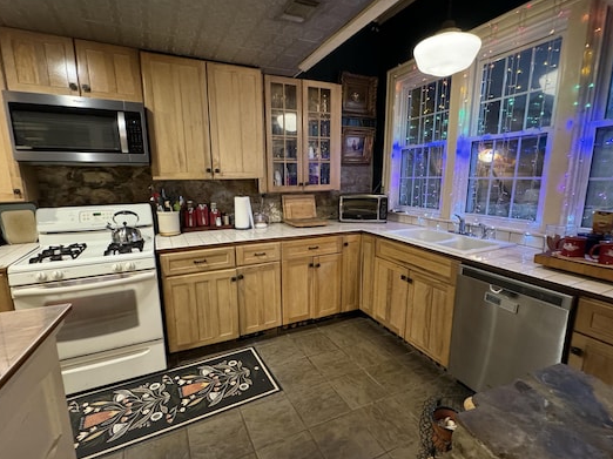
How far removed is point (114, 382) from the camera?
2.03 meters

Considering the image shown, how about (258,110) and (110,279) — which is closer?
(110,279)

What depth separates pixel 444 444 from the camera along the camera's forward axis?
1.03 metres

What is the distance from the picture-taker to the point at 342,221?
3.30 m

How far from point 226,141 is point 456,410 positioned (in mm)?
2419

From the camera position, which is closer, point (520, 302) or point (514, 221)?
point (520, 302)

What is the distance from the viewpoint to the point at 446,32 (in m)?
1.63

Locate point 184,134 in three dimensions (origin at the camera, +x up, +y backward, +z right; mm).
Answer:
(767, -2440, -986)

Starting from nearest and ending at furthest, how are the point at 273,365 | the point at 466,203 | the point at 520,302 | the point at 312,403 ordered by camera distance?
the point at 520,302, the point at 312,403, the point at 273,365, the point at 466,203

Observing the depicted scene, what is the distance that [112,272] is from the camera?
6.29ft

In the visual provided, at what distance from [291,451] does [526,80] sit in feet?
9.55

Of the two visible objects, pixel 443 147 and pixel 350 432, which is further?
pixel 443 147

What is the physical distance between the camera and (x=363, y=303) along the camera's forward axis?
295cm

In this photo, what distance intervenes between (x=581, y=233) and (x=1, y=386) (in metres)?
2.81

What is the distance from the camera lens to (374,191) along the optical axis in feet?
12.1

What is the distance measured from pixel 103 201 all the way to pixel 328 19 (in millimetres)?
2208

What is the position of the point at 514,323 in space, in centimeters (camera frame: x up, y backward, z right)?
(-52, -169, 115)

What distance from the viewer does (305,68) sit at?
274 centimetres

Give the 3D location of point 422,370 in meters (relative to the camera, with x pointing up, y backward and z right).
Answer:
(-1.06, -2.27, 0.87)

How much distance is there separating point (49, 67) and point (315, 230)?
2246 millimetres

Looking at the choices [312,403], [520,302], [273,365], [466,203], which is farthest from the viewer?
[466,203]

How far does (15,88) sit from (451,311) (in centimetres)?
321

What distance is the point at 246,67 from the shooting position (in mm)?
2604
